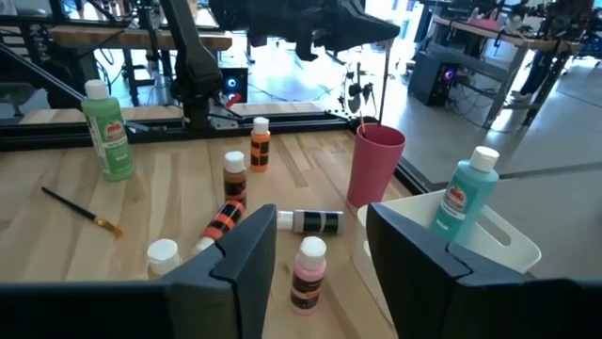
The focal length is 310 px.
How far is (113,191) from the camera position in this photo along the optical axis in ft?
1.616

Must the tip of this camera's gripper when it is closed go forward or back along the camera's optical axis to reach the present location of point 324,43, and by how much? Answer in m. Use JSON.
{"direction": "forward", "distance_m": 0.279}

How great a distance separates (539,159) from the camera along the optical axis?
2.590 metres

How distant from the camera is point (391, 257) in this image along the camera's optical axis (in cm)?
8.9

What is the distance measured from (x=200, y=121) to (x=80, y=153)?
0.230m

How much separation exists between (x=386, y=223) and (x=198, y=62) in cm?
57.7

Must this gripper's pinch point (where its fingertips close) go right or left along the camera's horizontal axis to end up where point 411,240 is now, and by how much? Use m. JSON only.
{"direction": "right", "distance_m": 0.018}

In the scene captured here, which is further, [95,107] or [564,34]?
[564,34]

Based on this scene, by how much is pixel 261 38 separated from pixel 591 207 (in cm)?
264.6

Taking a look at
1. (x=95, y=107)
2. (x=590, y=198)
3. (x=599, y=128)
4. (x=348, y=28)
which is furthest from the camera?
(x=599, y=128)

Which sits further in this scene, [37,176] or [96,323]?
[37,176]

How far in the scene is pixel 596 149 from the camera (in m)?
2.830

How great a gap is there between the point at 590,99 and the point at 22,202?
5592 millimetres

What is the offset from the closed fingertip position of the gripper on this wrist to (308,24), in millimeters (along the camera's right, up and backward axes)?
(-1, 176, -231)

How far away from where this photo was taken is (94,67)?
4.660 feet

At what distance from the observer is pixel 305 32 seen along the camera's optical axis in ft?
1.127

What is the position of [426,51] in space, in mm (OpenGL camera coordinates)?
(1401, 1263, -3346)

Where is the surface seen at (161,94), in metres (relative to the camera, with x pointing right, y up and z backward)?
(-1.207, 0.626, -2.668)

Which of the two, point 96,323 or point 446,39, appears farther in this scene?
point 446,39

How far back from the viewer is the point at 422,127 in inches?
115.02

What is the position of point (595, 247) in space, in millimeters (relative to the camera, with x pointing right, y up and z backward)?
(1703, -465, -1740)

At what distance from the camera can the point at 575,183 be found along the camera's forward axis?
7.594ft

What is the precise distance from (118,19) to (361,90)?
1780 millimetres

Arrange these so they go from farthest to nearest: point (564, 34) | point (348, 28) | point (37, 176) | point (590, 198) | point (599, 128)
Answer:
point (599, 128) → point (564, 34) → point (590, 198) → point (37, 176) → point (348, 28)

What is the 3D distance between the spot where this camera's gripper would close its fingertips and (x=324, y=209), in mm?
406

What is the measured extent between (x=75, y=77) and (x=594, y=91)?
234.13 inches

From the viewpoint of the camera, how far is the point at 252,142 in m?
0.555
